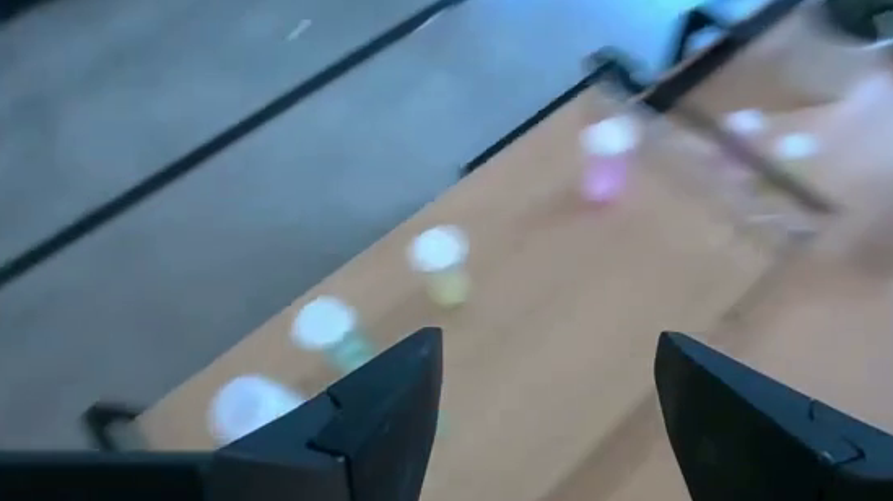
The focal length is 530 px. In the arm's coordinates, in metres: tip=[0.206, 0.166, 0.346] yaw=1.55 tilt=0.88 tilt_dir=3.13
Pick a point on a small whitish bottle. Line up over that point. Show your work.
Small whitish bottle: pixel (324, 332)
Where the gripper would land: (525, 494)
Gap right in the image ≈ -0.104 m
Gap up in the image ≈ 0.070 m
Image right, in the arm's axes = (cos(yaw), sin(yaw)) = (cos(1.55), sin(1.55)) = (0.021, 1.000)
Image up, in the arm's axes = (-sin(yaw), cos(yaw)) = (-1.000, 0.021)
Move = gap right × image right + gap up × image up = -0.104 × (0.021, 1.000) + 0.070 × (-1.000, 0.021) = (-0.072, -0.103) m
New position = tip + move = (0.206, 0.166) + (-0.072, -0.103) = (0.134, 0.063) m
Length of the move = √((-0.072)² + (-0.103)²) = 0.126 m
Lined up already (within 0.02 m)? 0.126 ≥ 0.02, so no
